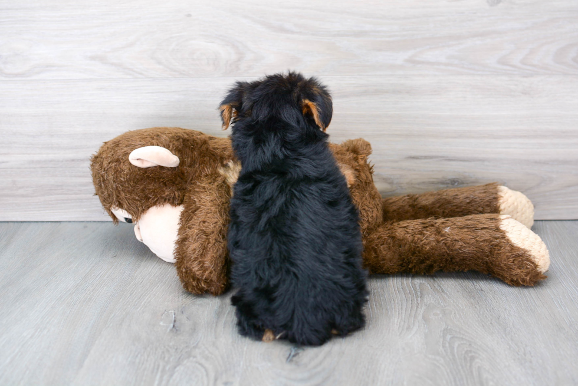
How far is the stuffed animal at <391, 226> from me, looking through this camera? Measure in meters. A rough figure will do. about 0.62m
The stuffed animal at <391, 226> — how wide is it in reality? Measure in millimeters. about 190mm
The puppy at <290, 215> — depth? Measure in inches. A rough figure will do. about 20in
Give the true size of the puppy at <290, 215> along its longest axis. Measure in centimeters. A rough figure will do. about 24cm
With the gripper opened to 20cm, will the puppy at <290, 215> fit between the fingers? yes
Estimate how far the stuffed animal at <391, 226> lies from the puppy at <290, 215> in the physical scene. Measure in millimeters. about 146mm
